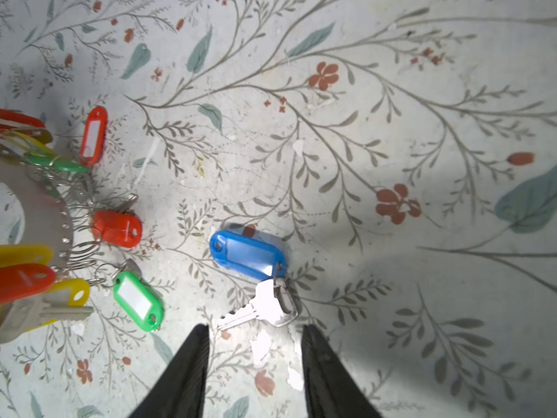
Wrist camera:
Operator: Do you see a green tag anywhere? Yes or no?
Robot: Yes.
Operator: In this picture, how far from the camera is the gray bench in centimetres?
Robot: I can't tell, because I don't see any gray bench.
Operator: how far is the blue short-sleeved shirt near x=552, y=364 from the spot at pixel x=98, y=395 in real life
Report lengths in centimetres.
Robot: I don't see any blue short-sleeved shirt in this image.
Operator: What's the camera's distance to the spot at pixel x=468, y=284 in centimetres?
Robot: 11.2 cm.
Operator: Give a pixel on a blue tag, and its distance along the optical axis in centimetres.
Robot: x=246, y=258, 13.5 cm
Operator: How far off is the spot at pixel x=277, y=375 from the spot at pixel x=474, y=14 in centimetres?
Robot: 19.5 cm.
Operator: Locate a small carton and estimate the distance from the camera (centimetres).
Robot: I can't find the small carton in this picture.
